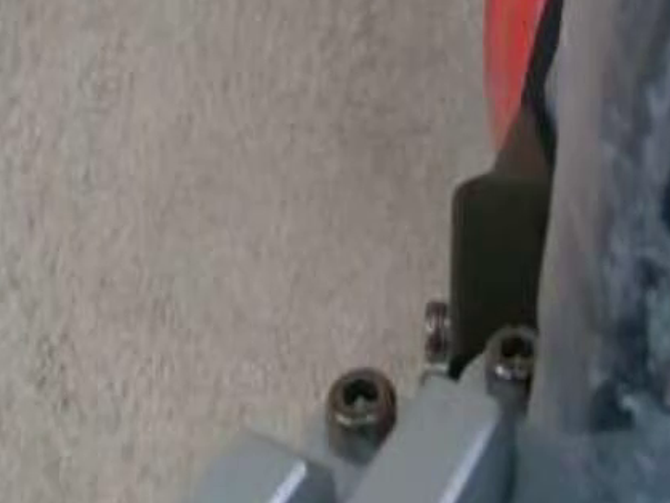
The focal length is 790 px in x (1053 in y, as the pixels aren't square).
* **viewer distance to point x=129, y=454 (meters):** 0.40
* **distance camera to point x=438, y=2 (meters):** 0.38
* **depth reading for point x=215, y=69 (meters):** 0.39
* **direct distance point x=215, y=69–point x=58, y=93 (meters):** 0.07
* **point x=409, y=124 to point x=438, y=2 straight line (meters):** 0.05
